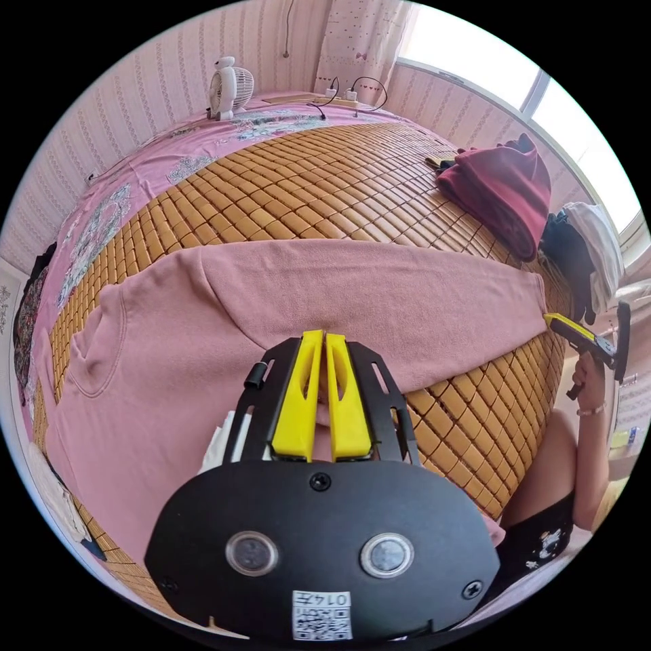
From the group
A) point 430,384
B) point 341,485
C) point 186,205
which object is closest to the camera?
point 341,485

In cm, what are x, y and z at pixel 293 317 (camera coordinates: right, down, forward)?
(-3.2, -1.2, 16.9)

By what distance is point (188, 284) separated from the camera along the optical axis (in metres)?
0.160

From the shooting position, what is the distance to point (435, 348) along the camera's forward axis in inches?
7.02

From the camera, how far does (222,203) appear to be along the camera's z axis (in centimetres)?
21.4

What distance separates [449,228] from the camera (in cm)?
24.0

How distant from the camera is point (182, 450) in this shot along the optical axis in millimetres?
121

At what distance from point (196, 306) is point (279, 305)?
0.285 feet

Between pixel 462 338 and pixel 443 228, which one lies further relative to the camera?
pixel 443 228

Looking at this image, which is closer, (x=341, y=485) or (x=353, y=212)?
(x=341, y=485)

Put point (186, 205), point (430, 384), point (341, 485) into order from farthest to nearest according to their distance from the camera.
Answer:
point (186, 205) → point (430, 384) → point (341, 485)

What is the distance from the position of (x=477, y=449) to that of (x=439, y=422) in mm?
75

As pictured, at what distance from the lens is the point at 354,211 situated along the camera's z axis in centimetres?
22.5

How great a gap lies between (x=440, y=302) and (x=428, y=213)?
0.537 feet

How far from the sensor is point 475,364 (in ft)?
0.569

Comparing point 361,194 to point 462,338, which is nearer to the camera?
point 462,338

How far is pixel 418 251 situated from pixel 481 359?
0.148m

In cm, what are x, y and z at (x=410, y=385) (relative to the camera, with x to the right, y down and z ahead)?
(7.4, 4.9, 15.8)

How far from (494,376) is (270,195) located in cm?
38.3

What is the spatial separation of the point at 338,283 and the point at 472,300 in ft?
0.580

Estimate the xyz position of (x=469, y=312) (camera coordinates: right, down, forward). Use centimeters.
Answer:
(17.4, -2.3, 19.7)

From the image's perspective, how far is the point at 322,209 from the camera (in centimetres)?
22.1

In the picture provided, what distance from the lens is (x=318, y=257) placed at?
7.37 inches
